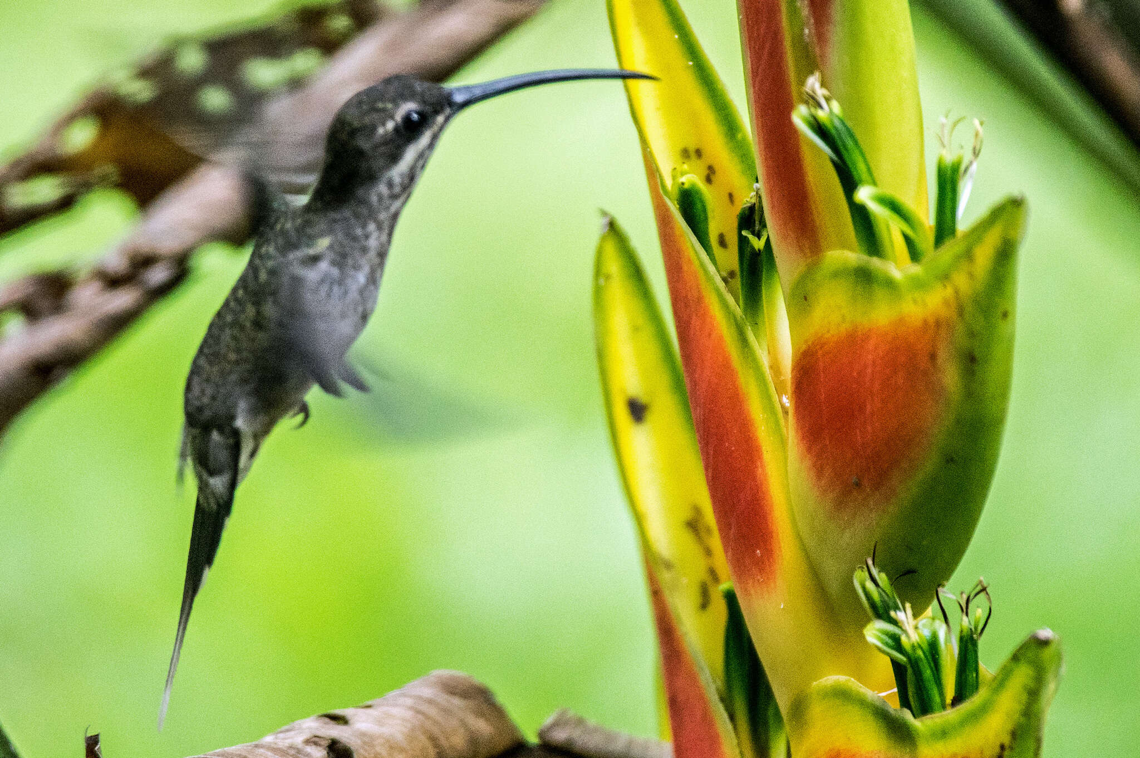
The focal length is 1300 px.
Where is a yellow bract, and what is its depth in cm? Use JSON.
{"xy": [659, 446], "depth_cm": 22.9}
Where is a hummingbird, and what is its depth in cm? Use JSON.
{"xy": [309, 292], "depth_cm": 22.6}
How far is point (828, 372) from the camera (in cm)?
17.8
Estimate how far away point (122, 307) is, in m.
0.308
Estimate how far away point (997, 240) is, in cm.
15.8
